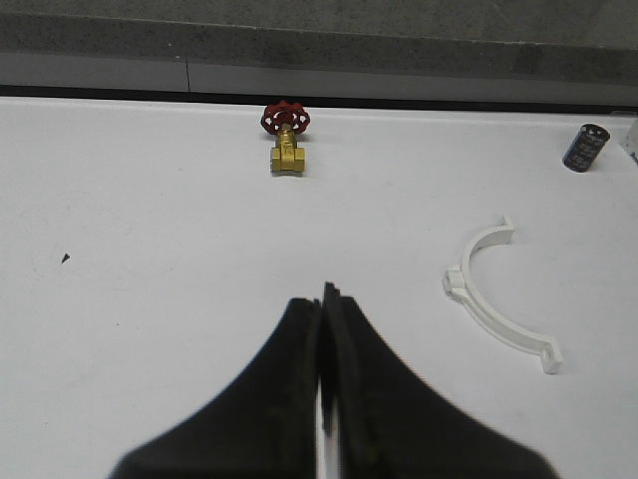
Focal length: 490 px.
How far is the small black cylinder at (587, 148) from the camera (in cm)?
50.8
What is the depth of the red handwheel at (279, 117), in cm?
52.1
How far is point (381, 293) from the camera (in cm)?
41.1
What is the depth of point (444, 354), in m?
0.377
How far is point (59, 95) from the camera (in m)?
0.556
